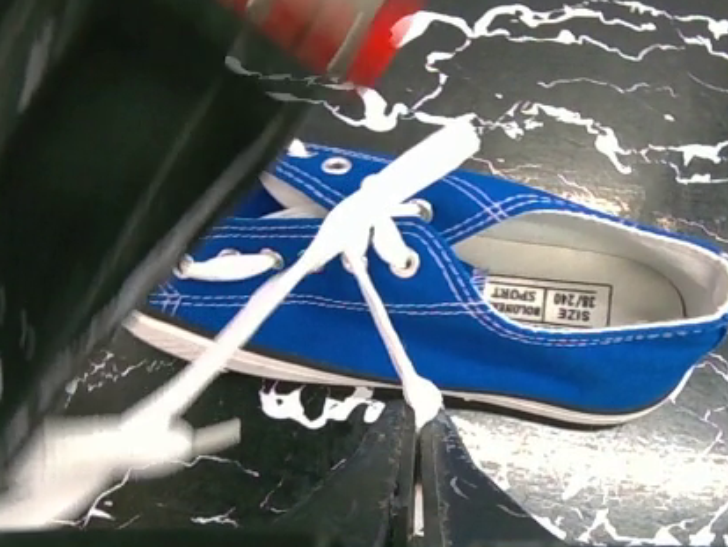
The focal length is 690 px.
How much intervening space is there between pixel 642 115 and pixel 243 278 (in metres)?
0.18

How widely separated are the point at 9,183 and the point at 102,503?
21.4 centimetres

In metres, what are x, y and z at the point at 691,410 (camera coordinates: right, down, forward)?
(0.125, 0.052, 0.247)

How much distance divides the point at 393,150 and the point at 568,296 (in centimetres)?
10.2

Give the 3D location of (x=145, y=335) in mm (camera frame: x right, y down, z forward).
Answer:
(-81, 23, 262)

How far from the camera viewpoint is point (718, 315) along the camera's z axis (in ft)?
0.60

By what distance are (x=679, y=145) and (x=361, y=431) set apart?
0.18 m

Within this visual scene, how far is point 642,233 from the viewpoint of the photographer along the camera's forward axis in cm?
20.6

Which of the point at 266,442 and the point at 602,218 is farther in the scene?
the point at 266,442

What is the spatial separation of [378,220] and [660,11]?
0.634 feet

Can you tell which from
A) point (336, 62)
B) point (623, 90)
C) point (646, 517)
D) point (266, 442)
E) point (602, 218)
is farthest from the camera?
point (623, 90)

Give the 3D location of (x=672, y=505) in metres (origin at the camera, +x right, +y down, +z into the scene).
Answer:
(0.114, 0.085, 0.236)

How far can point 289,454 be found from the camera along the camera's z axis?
26.1 centimetres

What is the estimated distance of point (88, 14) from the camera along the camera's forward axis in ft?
0.24

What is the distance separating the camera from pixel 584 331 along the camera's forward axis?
199 mm

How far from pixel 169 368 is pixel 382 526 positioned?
0.21m

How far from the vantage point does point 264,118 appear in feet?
0.28

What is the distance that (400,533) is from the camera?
0.08 m

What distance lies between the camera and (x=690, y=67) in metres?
0.30

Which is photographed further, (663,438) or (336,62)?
(663,438)

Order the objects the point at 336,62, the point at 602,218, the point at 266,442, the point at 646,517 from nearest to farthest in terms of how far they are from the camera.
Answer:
the point at 336,62, the point at 602,218, the point at 646,517, the point at 266,442

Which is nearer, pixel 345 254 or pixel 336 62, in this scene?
pixel 336 62

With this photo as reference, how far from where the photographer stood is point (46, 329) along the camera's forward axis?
0.10 metres
